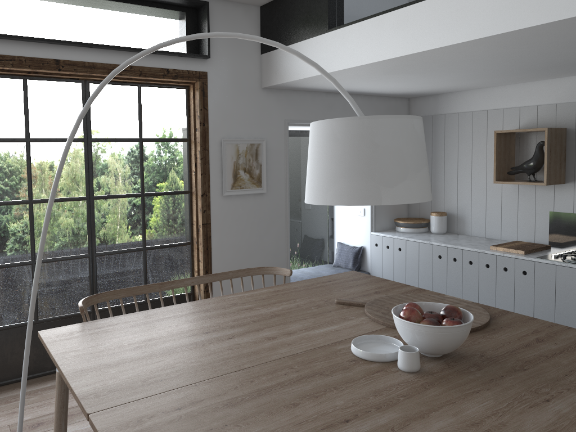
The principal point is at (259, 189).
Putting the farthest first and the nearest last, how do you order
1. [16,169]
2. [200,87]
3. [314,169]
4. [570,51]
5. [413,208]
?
[413,208]
[200,87]
[16,169]
[570,51]
[314,169]

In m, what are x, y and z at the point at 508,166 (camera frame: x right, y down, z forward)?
(2.18, -0.20, 4.35)

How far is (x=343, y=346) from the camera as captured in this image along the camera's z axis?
83.0 inches

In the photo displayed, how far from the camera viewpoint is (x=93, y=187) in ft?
12.2

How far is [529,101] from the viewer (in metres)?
4.29

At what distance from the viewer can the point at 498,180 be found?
14.1 ft

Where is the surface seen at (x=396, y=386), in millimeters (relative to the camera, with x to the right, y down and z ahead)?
(481, 688, 1739)

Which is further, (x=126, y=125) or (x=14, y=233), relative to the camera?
(x=126, y=125)

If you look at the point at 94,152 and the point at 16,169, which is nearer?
the point at 16,169

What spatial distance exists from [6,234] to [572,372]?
3.33 m

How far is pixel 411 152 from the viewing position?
1.62 m

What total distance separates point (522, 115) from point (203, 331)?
3504 millimetres

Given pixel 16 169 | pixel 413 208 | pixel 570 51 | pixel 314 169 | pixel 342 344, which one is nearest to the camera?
pixel 314 169

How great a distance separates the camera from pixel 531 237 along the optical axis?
14.2 feet

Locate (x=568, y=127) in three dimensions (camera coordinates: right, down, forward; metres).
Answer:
(2.50, -0.50, 4.03)

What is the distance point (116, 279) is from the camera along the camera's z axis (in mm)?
3858

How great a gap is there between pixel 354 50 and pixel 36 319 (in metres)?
2.91

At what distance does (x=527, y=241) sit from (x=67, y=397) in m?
3.85

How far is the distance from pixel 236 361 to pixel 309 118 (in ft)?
9.95

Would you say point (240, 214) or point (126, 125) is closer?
point (126, 125)

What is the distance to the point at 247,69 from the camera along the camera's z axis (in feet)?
13.9

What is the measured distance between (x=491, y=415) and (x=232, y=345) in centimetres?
103

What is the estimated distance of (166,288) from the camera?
9.88 ft
